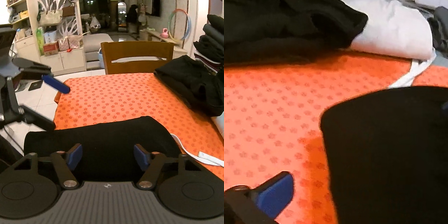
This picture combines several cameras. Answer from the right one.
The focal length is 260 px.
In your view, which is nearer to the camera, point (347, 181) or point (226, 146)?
point (347, 181)

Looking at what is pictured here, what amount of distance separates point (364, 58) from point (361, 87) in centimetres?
10.1

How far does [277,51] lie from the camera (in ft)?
1.537

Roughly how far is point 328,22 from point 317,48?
0.052 metres

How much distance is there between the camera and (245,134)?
0.363 meters

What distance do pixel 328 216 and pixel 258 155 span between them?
12.3cm

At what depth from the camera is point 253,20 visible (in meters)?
0.461

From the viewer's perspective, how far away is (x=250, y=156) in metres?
0.337

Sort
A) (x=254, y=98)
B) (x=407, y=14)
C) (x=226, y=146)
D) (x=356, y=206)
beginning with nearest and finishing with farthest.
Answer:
(x=356, y=206) < (x=226, y=146) < (x=254, y=98) < (x=407, y=14)

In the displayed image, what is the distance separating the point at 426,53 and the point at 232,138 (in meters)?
0.424

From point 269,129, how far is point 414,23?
41.2cm

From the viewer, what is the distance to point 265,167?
32.7cm

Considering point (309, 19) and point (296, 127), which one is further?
point (309, 19)

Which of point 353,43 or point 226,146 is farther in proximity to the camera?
point 353,43

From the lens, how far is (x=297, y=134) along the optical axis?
0.374 metres

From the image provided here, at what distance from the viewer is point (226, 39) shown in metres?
0.437

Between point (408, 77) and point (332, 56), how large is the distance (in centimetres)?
16.0

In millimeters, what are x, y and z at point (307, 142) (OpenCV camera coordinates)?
(-40, 42, 367)

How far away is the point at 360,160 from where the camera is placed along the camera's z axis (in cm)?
27.2

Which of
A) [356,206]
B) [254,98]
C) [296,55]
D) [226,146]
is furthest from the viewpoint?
[296,55]

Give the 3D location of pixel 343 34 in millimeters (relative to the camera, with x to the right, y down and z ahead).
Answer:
(11, -136, 454)

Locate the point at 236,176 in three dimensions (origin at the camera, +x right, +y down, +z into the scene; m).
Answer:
(-0.126, 0.080, 0.310)

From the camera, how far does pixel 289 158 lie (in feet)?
1.122
